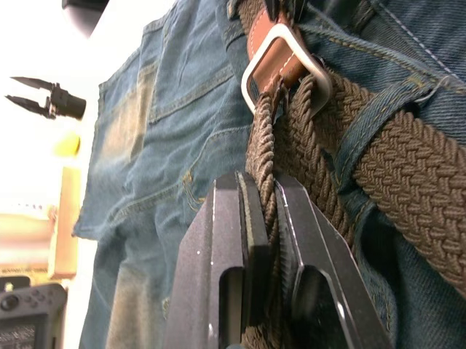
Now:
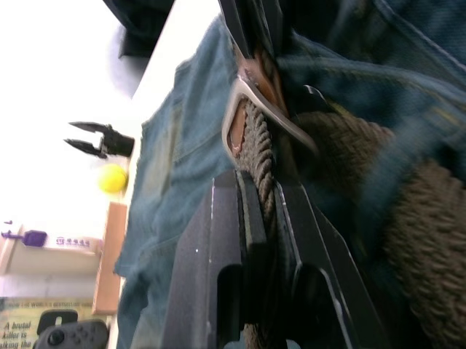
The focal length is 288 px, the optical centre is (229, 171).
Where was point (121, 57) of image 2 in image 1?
[66, 6]
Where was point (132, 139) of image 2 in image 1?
[84, 101]
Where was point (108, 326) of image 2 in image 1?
[66, 288]
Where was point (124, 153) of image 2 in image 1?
[75, 115]
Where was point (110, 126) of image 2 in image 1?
[58, 84]
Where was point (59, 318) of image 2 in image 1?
[9, 284]
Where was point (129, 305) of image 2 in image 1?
[105, 258]
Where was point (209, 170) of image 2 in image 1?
[194, 130]
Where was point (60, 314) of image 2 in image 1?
[10, 279]
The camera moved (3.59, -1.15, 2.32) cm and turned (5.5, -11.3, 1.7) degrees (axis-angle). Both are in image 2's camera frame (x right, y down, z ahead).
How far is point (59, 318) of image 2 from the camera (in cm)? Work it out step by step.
Same point in image 1: (9, 284)
Lens distortion: small
Corrected for the turn = (9, 284) rotated by (-5.5, 11.3, -1.7) degrees = (85, 307)
Shift in x = 85 - 59 = 26 px
Pixels from centre = 85 - 229 = -144 px
Depth = (focal length × move right - pixels from centre × move ahead) / shift = (288 × 3.59 - (-144) × 2.32) / 26 = (1033.92 - (-334.08)) / 26 = 1368 / 26 = 52.6 cm
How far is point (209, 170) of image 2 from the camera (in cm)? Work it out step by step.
Same point in image 1: (194, 130)
Lens distortion: small
Corrected for the turn = (194, 130) rotated by (-5.5, 11.3, -1.7) degrees = (250, 158)
Shift in x = 250 - 209 = 41 px
Pixels from centre = 250 - 229 = 21 px
Depth = (focal length × move right - pixels from centre × move ahead) / shift = (288 × 3.59 - 21 × 2.32) / 41 = (1033.92 - 48.72) / 41 = 985.2 / 41 = 24.0 cm
